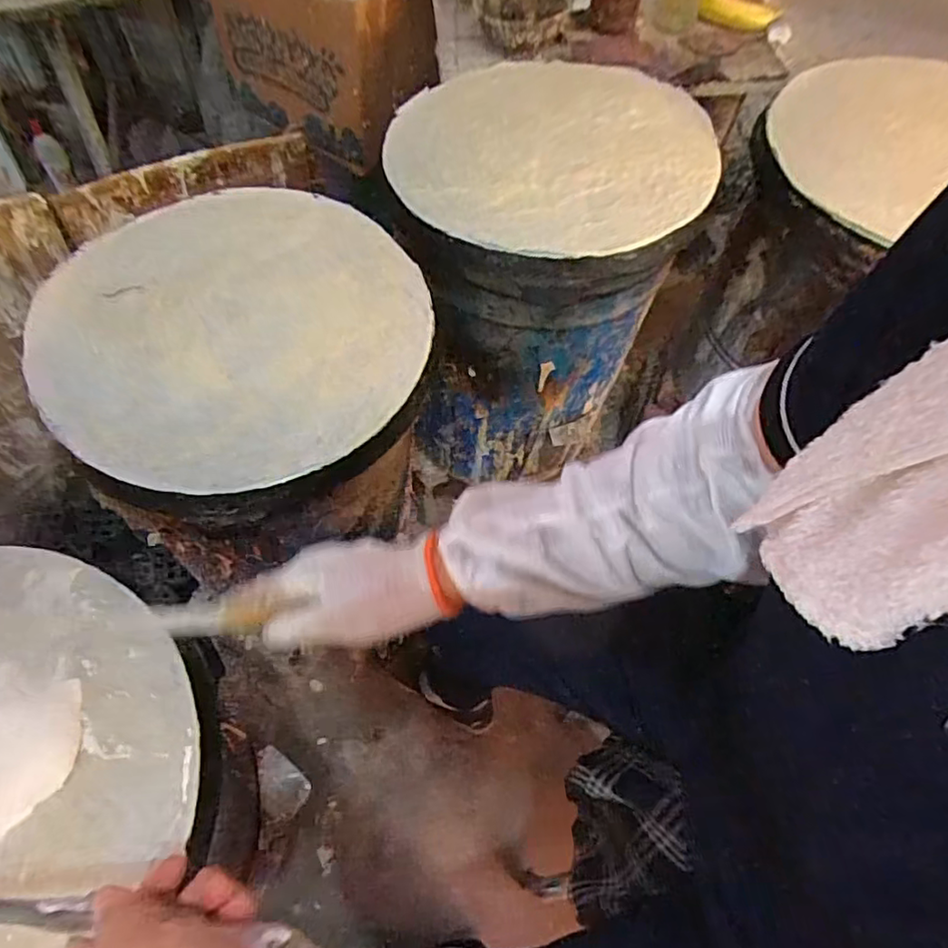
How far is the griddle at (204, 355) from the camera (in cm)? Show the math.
Opposite edges: (21, 355), (430, 355)
Real size ~ 40.2 cm
Apparent size = 430 - 21 = 409 px
Focal length ~ 610 px
Distance = focal length * real size / apparent size = 610 * 40.2 / 409 = 60.0 cm
